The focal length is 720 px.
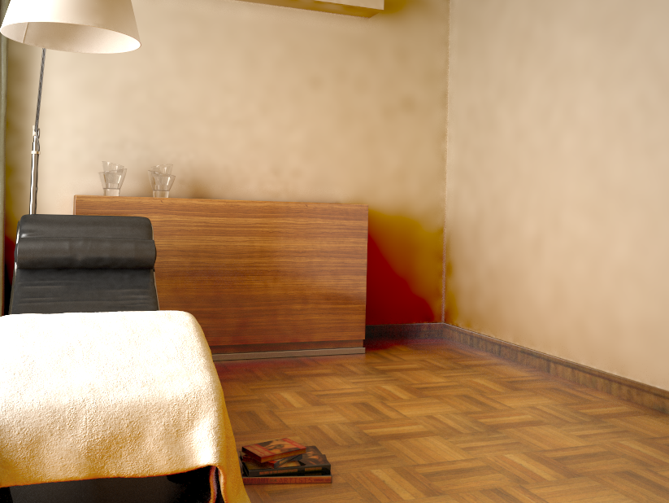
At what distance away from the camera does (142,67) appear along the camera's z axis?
424 cm

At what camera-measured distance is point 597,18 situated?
359cm

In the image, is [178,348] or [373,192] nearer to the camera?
[178,348]

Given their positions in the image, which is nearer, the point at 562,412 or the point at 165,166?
the point at 562,412

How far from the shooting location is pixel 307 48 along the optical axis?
4606 millimetres

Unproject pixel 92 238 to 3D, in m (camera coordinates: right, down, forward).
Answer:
(-1.04, -0.06, 3.11)

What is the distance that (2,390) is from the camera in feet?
5.98

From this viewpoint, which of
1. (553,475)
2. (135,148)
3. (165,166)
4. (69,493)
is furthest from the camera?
(135,148)

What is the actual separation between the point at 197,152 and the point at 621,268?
2505 mm

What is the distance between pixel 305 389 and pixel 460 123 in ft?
7.45

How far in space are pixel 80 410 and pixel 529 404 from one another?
2.17 meters

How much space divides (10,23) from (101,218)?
4.05ft

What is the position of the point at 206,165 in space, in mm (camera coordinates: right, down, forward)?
(-796, -531, 4421)

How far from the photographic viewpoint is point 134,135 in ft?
14.0

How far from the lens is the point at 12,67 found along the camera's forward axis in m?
3.99

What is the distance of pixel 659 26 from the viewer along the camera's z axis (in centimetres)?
322

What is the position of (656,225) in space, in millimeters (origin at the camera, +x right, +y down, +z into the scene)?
(1473, -122, 3285)

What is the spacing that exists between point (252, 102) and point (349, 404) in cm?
212

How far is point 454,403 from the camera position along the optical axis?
3.33 meters

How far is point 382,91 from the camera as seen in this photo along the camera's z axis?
4817mm

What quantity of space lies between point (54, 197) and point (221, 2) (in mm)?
1560

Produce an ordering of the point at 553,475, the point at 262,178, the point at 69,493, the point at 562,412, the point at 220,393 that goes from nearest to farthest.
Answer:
the point at 220,393 < the point at 69,493 < the point at 553,475 < the point at 562,412 < the point at 262,178

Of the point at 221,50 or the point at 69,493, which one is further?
the point at 221,50
